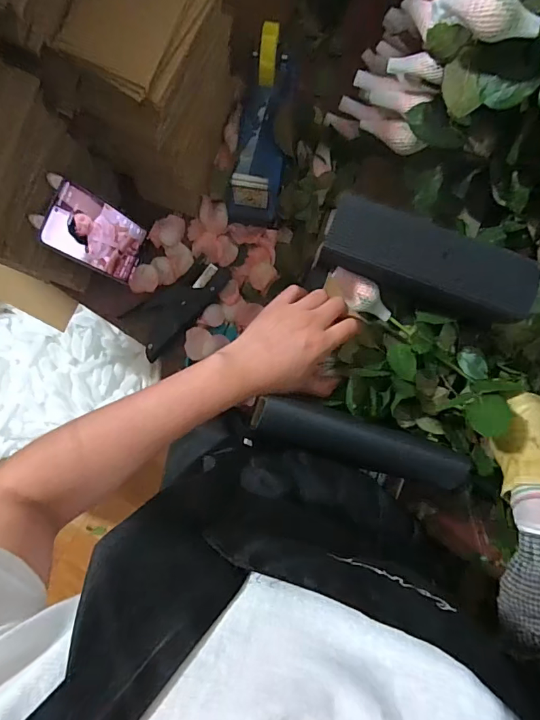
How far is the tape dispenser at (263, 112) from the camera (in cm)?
54.0
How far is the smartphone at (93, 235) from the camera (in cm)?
52.4
